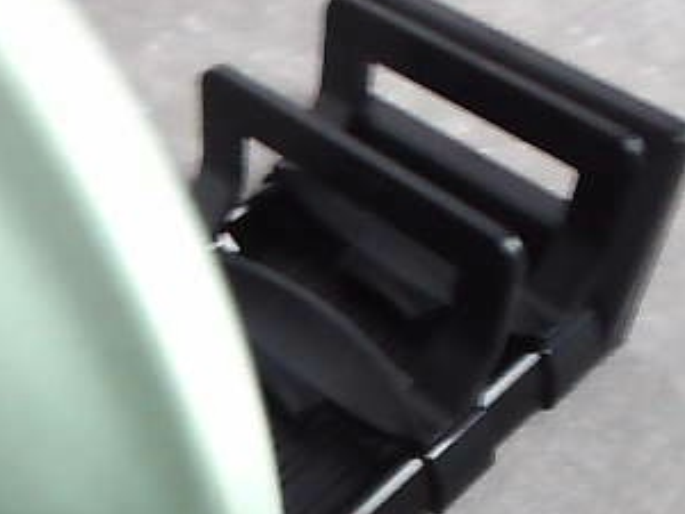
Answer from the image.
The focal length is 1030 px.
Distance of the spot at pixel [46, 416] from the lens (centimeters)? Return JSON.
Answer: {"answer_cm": 13.6}
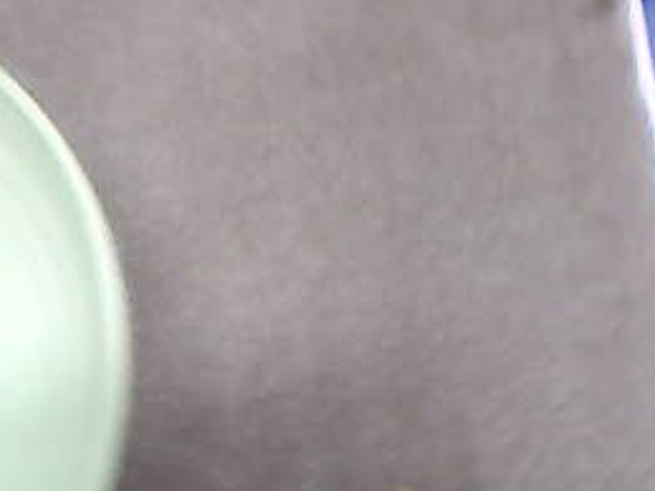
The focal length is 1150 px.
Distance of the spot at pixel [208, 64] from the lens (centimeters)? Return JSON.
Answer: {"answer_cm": 38.9}
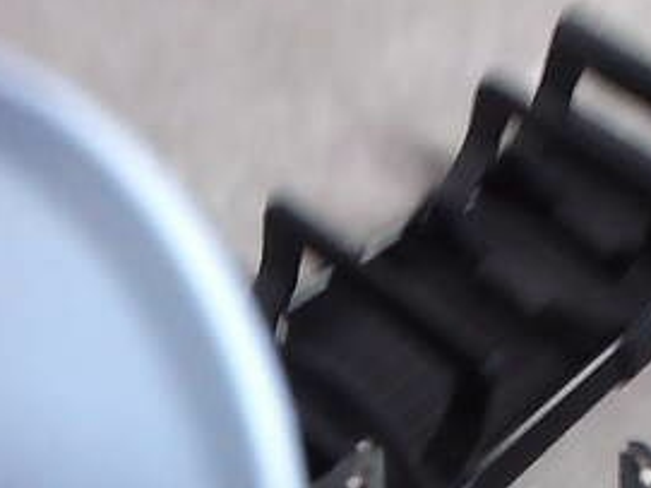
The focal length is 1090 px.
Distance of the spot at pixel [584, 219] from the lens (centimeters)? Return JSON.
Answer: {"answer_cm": 44.7}
